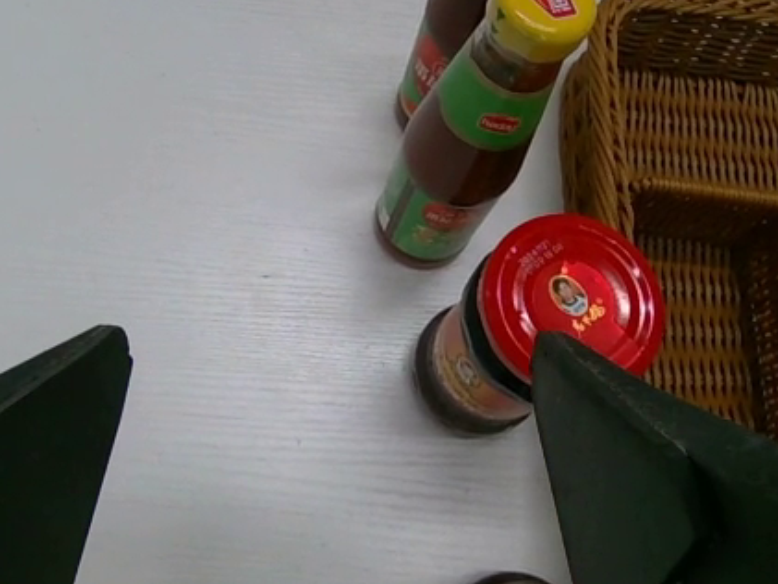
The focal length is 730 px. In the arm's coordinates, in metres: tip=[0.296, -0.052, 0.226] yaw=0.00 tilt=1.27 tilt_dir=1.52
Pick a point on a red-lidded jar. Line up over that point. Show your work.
Red-lidded jar: at (566, 298)
Where the gripper would land: (272, 464)
Error right in the image ≈ 0.091 m
Error up in the image ≈ 0.043 m
Image right, in the arm's axes = (cos(yaw), sin(yaw)) = (cos(0.00), sin(0.00)) = (1.000, 0.000)
Image up, in the arm's axes = (-sin(yaw), cos(yaw)) = (0.000, 1.000)
Move = error right × image right + error up × image up = 0.091 × (1.000, 0.000) + 0.043 × (0.000, 1.000) = (0.091, 0.043) m
Goal = tip + move = (0.296, -0.052) + (0.091, 0.043) = (0.387, -0.009) m
Distance to move = √(0.091² + 0.043²) = 0.101 m
Already lined up (within 0.02 m)? 0.101 ≥ 0.02, so no
